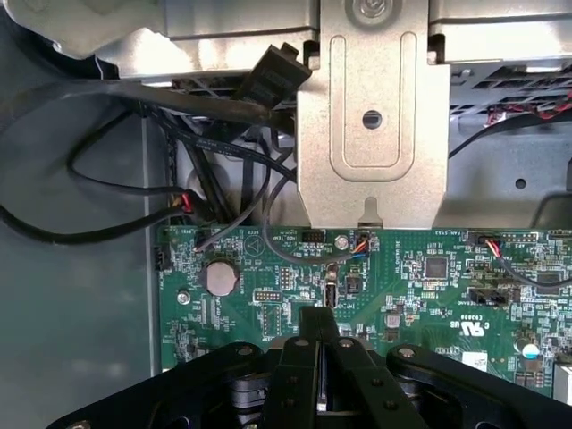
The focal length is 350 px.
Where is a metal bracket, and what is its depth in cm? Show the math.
Position in the image: (374, 105)
Opposite edges: (298, 113), (448, 113)
Apparent size = 448 - 298 = 150 px
True size ≈ 4.7 cm
Depth = focal length · true size / apparent size = 350 · 4.7 / 150 = 11.0 cm
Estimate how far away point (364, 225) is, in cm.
11.5
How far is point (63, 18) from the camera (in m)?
0.074
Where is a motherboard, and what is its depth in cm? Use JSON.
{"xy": [433, 290], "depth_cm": 19.4}
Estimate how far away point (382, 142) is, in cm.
11.2
